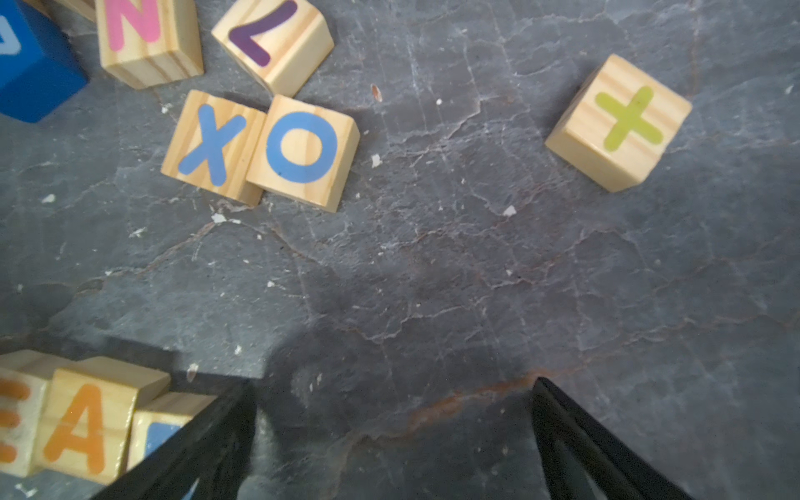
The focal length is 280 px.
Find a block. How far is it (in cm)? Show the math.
Position in the image: (621, 122)
Edges: (575, 97), (661, 155)
Size in the image = sqrt((661 - 575)^2 + (155 - 97)^2) = 104 px
Real size ≈ 3.2 cm
Distance = focal length * real size / size in the image = 280 * 3.2 / 104 = 8.6 cm
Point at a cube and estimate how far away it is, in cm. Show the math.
Position in the image: (309, 138)
Edges: (290, 197), (319, 107)
Size in the image = sqrt((319 - 290)^2 + (197 - 107)^2) = 95 px
Real size ≈ 3.1 cm
Distance = focal length * real size / size in the image = 280 * 3.1 / 95 = 9.1 cm
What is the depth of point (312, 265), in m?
0.105
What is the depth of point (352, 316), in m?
0.103
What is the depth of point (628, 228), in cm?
10.1
